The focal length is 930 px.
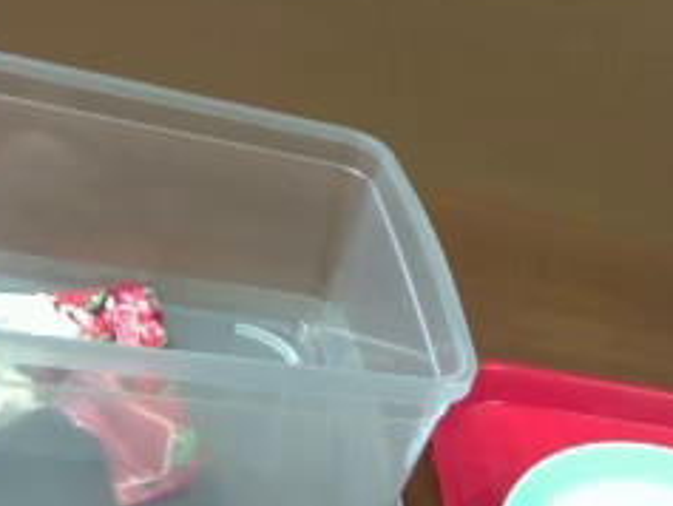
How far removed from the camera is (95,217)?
16.36 inches

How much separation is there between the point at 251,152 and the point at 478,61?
24.3 cm

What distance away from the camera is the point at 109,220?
416mm

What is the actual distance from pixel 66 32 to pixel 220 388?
15.09 inches

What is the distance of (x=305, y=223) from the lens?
423 millimetres

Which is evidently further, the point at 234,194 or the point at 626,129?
the point at 626,129

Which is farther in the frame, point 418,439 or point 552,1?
point 552,1

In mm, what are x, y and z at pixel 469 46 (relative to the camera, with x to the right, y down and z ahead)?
(86, -131, 588)

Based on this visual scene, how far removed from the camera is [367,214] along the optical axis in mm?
391

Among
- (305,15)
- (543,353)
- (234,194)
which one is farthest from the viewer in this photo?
(305,15)

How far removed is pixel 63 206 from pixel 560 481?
241 mm

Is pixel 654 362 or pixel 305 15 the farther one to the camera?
pixel 305 15

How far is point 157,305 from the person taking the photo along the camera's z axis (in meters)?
0.433

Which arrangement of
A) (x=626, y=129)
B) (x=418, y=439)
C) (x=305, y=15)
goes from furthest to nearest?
(x=626, y=129) → (x=305, y=15) → (x=418, y=439)

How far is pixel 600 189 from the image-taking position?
644mm

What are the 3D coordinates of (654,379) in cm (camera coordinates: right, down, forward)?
(17.9, 7.1, 49.7)

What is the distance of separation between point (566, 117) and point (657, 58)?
7.2 cm

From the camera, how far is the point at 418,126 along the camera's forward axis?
61.2 centimetres

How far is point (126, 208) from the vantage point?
414mm

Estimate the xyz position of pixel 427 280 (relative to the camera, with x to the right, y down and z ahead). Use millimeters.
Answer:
(32, 9, 313)

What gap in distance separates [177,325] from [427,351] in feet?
0.550

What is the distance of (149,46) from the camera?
22.70 inches

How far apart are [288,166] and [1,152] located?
114mm
